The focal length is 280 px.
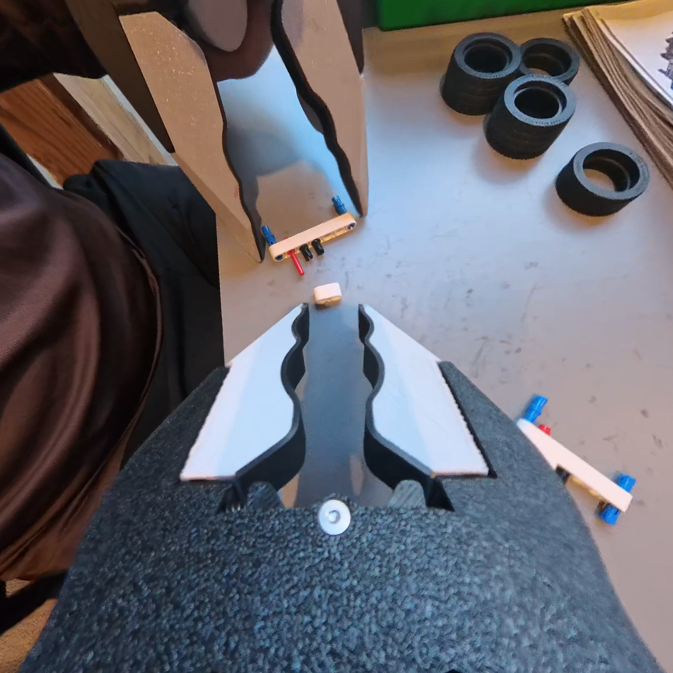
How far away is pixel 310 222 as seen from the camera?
0.590 feet

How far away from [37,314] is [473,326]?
10.19 inches

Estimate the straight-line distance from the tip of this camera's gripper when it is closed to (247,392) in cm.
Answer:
8.0

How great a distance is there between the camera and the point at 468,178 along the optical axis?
184mm

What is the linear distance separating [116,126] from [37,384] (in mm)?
771

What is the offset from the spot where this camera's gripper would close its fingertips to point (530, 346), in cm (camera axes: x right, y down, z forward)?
(10.6, 1.9, 0.1)

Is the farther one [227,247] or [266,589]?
[227,247]

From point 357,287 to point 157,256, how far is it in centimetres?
22.4

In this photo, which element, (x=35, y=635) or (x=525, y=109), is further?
(x=35, y=635)

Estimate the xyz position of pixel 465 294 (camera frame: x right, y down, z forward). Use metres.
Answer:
(0.075, -0.024, 0.163)

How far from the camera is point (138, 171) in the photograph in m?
0.323

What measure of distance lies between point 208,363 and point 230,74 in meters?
0.201

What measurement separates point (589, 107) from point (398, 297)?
19.5 centimetres

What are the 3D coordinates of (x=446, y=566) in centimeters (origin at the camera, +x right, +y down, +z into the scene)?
(1.8, 3.7, 4.6)

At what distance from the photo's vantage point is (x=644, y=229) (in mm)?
169

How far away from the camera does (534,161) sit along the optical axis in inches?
7.26

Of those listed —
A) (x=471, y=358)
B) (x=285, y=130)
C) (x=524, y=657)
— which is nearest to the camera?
(x=524, y=657)

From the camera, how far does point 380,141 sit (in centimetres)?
19.4

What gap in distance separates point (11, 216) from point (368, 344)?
23.9 centimetres

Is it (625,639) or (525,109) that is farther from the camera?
(525,109)

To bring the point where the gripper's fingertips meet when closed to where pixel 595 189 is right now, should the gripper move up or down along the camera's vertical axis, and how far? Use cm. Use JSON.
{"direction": "up", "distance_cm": 7.0}

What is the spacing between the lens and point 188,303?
0.889 feet

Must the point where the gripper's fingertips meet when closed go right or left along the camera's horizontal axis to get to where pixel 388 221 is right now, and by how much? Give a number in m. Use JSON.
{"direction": "right", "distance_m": 0.033}

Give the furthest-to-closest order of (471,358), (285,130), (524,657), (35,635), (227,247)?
(35,635), (285,130), (227,247), (471,358), (524,657)

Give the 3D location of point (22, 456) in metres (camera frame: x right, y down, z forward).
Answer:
(-0.186, 0.071, 0.167)

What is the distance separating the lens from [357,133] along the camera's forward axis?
0.465ft

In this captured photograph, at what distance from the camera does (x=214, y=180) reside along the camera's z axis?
133 mm
